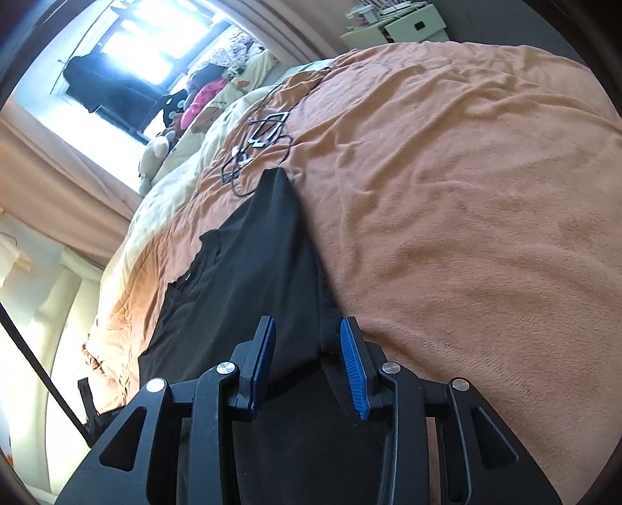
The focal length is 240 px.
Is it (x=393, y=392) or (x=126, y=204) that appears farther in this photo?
(x=126, y=204)

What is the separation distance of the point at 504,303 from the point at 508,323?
0.042 ft

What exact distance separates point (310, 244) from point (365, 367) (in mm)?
199

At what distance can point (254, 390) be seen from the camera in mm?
74

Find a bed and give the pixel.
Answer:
(485, 194)

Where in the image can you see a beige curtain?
(58, 175)

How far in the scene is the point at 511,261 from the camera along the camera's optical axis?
114 mm

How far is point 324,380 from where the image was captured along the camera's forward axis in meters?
0.176

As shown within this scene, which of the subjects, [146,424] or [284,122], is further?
[284,122]

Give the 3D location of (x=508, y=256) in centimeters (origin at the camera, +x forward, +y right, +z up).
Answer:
(11.7, 12.7, 0.3)

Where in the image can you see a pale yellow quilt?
(175, 182)

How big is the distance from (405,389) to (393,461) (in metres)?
0.028

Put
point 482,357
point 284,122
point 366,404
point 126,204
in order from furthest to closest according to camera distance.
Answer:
point 126,204 > point 284,122 > point 482,357 > point 366,404

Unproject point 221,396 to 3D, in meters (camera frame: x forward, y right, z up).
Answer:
(0.068, -0.028, -0.043)

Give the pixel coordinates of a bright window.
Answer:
(136, 51)

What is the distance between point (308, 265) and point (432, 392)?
189mm

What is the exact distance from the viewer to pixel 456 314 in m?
0.127

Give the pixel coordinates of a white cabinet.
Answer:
[408, 23]

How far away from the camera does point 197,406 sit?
0.197 feet

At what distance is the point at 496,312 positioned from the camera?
0.108 meters

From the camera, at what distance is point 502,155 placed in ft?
0.485

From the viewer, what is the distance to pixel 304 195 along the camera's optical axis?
0.329 m
